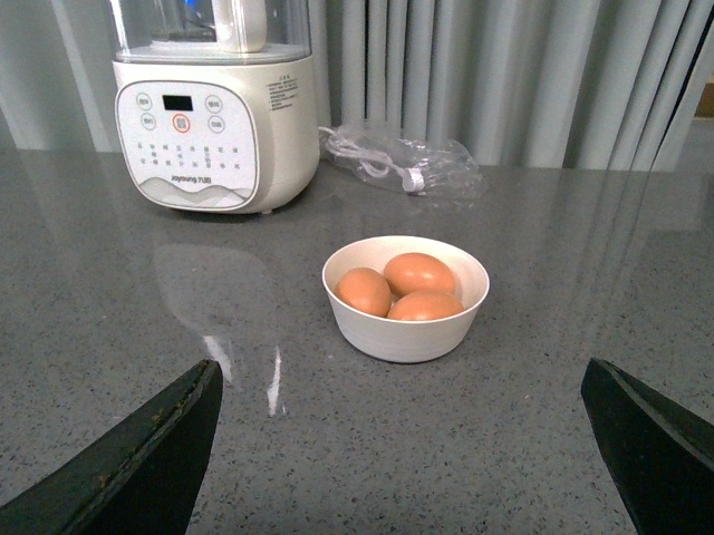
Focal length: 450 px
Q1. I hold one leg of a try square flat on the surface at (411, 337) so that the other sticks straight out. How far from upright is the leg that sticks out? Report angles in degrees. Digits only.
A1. 75

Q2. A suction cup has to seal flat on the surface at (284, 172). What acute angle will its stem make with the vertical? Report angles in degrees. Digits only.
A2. 87

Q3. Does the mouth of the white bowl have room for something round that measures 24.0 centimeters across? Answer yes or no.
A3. no

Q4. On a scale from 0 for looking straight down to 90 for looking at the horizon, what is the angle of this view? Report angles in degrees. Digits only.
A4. 60

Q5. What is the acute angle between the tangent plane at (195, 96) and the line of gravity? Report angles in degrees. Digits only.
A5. 0

